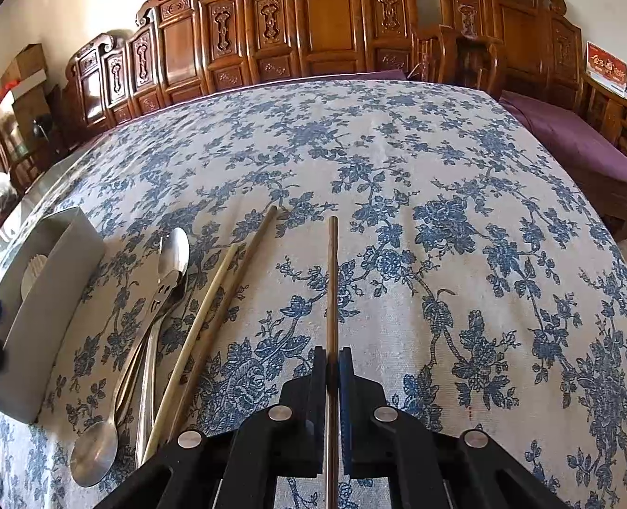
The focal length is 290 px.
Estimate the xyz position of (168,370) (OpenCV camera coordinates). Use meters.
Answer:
(-0.090, 0.067, 0.149)

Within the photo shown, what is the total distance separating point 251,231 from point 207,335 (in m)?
0.091

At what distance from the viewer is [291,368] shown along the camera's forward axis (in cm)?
14.3

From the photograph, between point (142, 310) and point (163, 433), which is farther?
point (142, 310)

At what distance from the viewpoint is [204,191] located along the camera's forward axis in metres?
0.277

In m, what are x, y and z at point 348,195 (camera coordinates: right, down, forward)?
(0.029, -0.050, 0.238)

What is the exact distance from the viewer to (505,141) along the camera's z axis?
29.8 cm

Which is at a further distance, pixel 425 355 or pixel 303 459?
pixel 425 355

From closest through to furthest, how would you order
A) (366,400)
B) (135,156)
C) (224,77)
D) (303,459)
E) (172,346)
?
(303,459) < (366,400) < (172,346) < (135,156) < (224,77)

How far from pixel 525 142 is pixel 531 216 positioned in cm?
18.8

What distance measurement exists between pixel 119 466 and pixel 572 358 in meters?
0.283

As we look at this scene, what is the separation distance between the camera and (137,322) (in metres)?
0.178

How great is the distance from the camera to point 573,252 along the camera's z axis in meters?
0.167

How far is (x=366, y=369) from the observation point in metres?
0.137

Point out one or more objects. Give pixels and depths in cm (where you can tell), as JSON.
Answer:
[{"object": "counter", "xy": [427, 157], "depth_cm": 27.1}, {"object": "metal tray", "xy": [50, 307]}]

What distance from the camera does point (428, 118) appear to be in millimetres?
349

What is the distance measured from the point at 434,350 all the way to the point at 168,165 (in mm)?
380

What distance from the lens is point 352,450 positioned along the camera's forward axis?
6.4 cm
